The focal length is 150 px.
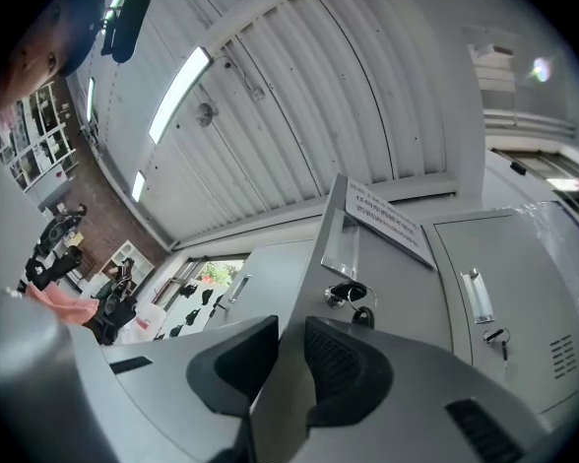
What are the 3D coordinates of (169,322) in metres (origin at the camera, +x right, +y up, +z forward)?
(-1.844, -1.342, 1.661)

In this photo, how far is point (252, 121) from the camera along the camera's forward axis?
1.259 meters

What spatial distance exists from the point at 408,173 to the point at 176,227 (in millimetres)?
4359

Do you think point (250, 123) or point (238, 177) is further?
point (238, 177)

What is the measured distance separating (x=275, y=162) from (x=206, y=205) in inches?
58.37

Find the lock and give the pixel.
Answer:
(350, 296)

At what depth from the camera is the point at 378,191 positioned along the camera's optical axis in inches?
44.72

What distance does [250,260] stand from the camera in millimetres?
549

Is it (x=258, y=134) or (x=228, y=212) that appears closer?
(x=258, y=134)

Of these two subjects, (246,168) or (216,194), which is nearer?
(246,168)

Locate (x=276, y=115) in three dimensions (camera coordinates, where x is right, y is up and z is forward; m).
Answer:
(-0.124, 1.041, 1.165)

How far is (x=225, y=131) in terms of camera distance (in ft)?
4.582

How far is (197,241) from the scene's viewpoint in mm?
2767

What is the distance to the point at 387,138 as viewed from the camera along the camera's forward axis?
0.979 meters

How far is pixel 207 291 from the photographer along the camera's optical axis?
1882 mm

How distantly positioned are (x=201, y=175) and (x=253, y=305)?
7.134 ft

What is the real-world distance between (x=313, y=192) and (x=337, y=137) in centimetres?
58.7

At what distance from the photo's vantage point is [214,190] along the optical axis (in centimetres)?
200.7
